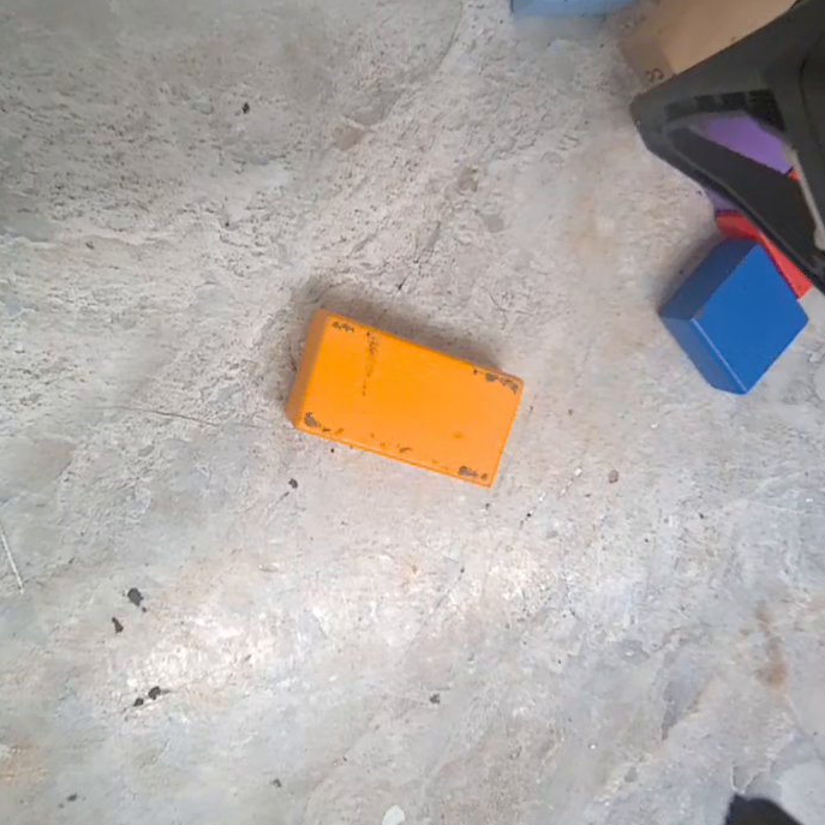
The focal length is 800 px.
[request] Do you know how wide the yellow block at (386, 396) is? A rough figure will do.
[reply] 28 millimetres
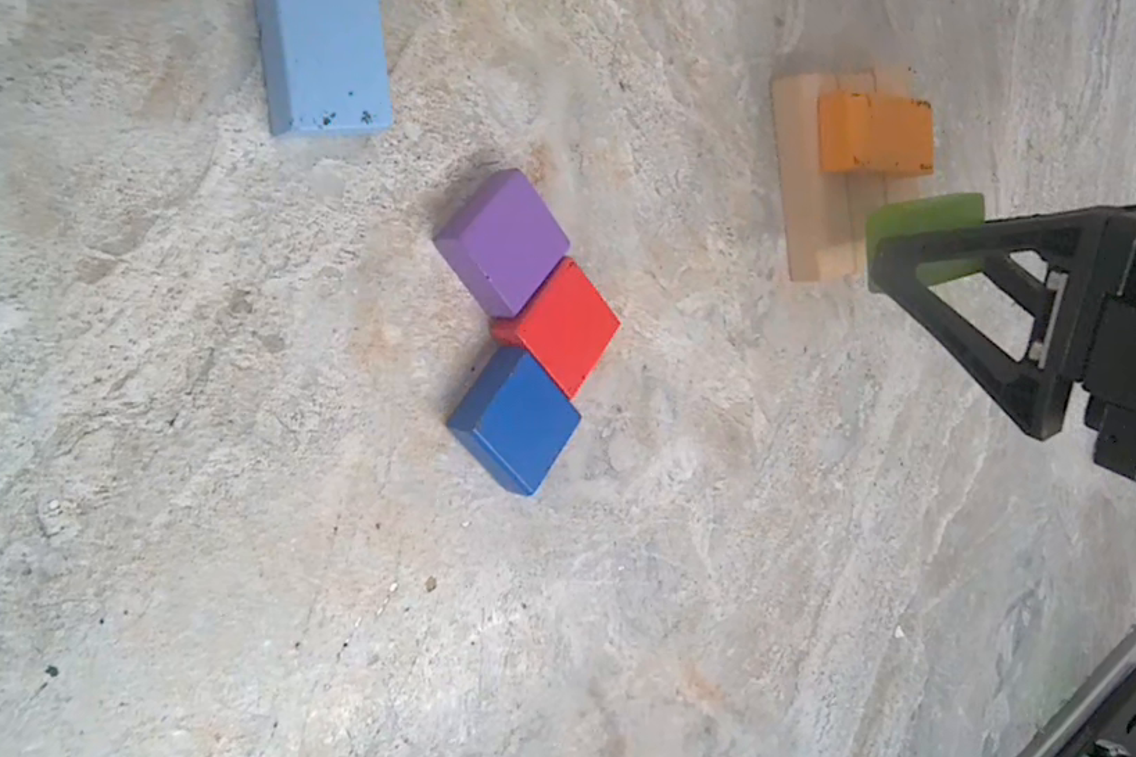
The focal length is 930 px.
[request] Do you know how wide the purple block is? A rough figure will do.
[reply] 32 millimetres
